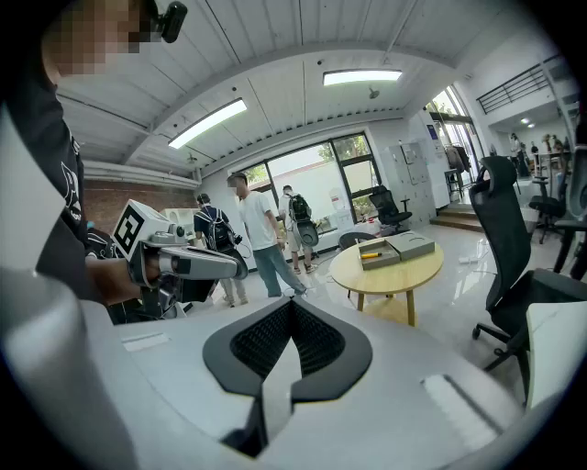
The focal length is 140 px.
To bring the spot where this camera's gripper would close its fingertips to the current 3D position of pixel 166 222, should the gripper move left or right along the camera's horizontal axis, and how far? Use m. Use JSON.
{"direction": "left", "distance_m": 0.190}

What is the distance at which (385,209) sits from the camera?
2579 millimetres

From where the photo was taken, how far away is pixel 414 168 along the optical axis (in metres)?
2.28

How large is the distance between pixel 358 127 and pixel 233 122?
2.72 meters

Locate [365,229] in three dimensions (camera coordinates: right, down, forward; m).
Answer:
(1.573, -0.017, 2.852)

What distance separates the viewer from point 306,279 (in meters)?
2.19

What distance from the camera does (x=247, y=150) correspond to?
9.323 ft

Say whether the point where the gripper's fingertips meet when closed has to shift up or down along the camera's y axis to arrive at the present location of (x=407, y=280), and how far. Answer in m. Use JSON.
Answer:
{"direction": "down", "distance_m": 0.134}

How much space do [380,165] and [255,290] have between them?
386.4 cm

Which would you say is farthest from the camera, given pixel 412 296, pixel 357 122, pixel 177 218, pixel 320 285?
pixel 357 122

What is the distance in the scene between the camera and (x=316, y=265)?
257.0 cm

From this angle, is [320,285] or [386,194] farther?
[386,194]

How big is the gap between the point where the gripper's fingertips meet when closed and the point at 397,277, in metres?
0.57

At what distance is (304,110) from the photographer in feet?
7.04

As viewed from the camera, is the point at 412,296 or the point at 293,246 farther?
the point at 293,246

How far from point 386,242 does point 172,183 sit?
11.904ft

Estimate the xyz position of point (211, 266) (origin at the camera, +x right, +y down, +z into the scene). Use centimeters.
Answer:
(-10.1, 4.4, 15.3)

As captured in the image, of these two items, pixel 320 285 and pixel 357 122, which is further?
pixel 357 122

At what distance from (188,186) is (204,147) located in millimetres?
1172

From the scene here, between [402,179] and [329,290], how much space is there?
104.37 inches

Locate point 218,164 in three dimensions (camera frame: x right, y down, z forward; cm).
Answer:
(-181.2, -159.4, 294.0)

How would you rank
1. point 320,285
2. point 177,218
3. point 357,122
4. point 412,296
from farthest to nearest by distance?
point 357,122 > point 177,218 > point 320,285 > point 412,296

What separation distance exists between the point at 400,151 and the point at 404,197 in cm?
98.6

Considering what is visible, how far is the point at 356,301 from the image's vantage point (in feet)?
4.30

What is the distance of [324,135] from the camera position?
2761mm

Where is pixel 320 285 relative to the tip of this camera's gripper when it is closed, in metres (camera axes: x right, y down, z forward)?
(0.388, 0.720, 1.778)

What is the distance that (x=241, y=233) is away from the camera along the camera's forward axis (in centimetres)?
319.2
